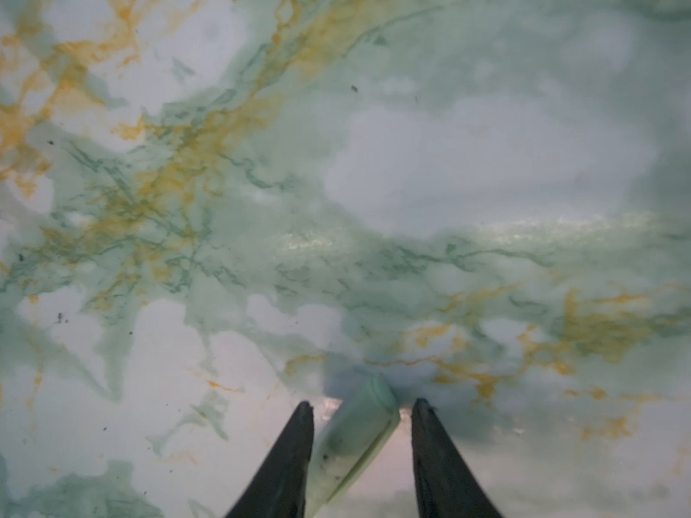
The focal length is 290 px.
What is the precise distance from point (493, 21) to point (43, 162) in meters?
0.173

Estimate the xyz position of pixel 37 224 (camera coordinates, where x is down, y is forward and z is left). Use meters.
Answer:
(-0.014, 0.134, 0.134)

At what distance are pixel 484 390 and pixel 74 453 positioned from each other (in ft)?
0.652

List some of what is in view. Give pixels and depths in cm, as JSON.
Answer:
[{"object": "pale green pen cap", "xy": [355, 440], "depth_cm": 9.2}]

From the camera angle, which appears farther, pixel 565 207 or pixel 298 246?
pixel 298 246

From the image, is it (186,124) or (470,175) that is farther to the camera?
(186,124)

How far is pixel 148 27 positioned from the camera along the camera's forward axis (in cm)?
10.1

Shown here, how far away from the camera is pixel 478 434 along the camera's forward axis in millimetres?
92

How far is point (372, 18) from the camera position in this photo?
0.079 meters

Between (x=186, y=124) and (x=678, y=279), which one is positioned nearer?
(x=678, y=279)

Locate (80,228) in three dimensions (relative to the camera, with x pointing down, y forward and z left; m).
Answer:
(-0.012, 0.127, 0.110)

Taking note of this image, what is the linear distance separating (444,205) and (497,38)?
0.042 m

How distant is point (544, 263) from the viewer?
7.7 centimetres

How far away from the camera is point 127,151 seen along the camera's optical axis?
0.113m

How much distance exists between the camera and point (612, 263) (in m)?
0.072

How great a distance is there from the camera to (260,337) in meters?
0.110

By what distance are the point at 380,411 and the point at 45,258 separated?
6.21 inches

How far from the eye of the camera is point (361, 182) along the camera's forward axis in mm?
88
